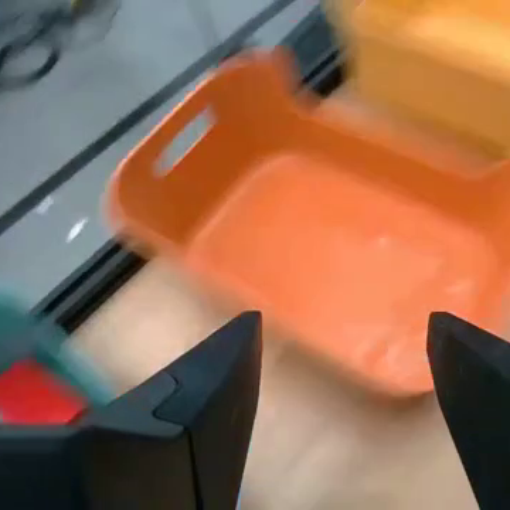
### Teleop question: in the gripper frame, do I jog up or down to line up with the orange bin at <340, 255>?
down

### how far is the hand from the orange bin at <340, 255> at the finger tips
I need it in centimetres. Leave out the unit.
18.4

